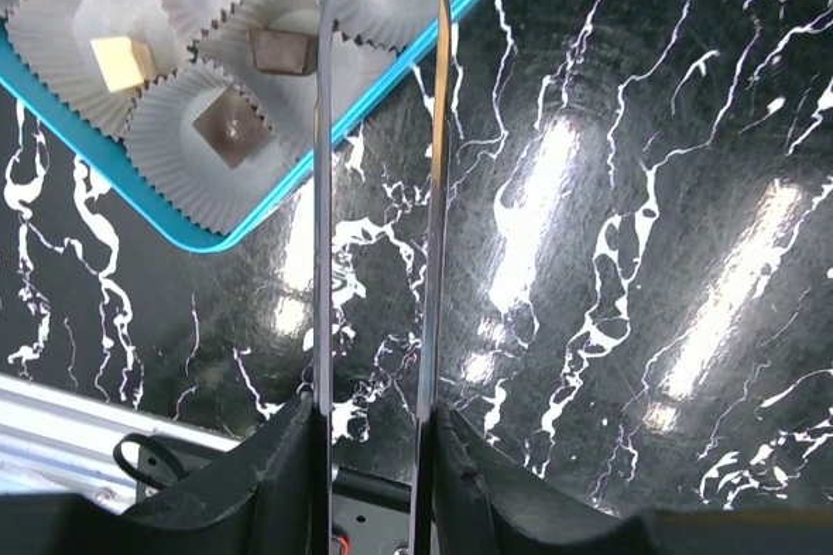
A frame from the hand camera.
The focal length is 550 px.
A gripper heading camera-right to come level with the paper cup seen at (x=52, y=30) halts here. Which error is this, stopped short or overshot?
overshot

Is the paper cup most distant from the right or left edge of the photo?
right

